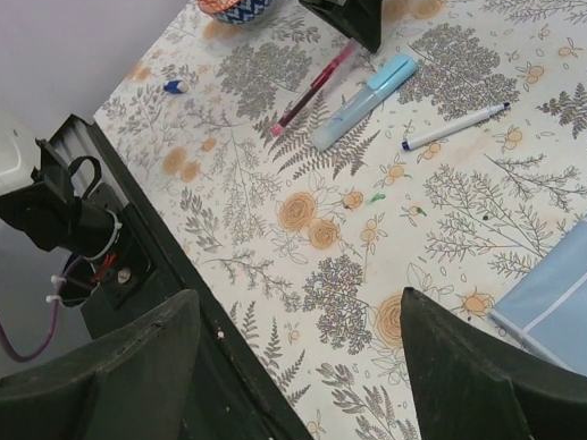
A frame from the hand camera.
the thin maroon-red pen @ 325,75 left or right of hand	Right
the thin maroon-red pen @ 325,75 forward offset from the jaw tips along the gripper's axis	0.33 metres
the white pen @ 471,118 sideways correction	Right by 0.13 metres
